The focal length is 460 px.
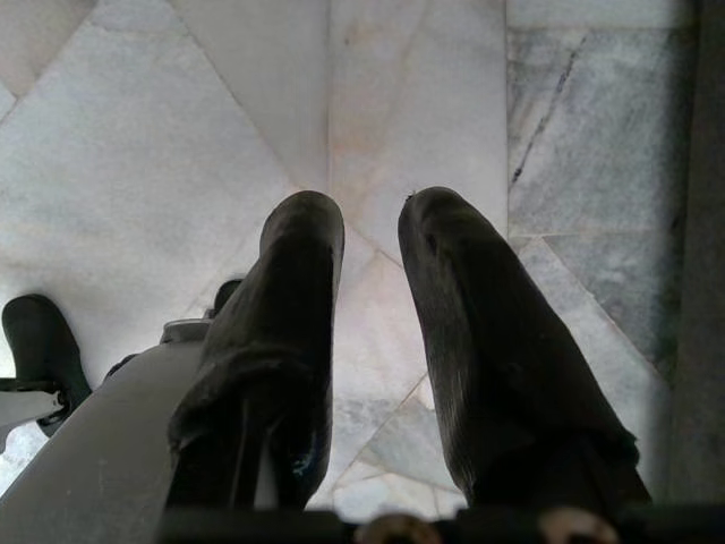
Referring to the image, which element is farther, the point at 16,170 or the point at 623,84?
the point at 623,84

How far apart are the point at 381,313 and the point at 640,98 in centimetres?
49.4

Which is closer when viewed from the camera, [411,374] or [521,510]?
[521,510]

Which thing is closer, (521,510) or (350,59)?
(521,510)

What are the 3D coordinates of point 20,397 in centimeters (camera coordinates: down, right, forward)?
(16.1, -40.6, 52.8)

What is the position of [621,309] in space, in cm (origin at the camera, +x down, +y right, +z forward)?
(7.3, 39.0, 68.0)

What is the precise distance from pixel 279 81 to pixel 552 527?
624 mm

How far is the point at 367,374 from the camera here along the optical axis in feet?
2.11

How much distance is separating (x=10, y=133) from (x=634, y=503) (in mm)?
732

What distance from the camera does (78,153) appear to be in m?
0.58

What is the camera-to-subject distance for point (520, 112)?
2.106 feet

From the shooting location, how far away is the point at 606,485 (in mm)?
67

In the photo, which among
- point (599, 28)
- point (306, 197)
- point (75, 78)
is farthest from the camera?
point (599, 28)

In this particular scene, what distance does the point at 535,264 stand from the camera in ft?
2.16

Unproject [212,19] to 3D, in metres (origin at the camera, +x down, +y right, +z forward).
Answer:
(-0.315, -0.198, 0.587)

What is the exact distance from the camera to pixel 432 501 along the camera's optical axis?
0.67 meters

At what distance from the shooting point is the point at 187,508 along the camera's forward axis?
2.49 inches

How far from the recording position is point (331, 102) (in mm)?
612

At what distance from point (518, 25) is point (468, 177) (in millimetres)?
223

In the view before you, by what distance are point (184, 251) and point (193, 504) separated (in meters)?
0.58

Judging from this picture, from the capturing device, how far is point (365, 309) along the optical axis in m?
0.64

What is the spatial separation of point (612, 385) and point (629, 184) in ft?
1.01

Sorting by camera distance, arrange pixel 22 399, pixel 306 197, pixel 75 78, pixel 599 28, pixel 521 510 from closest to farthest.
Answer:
pixel 521 510, pixel 306 197, pixel 22 399, pixel 75 78, pixel 599 28
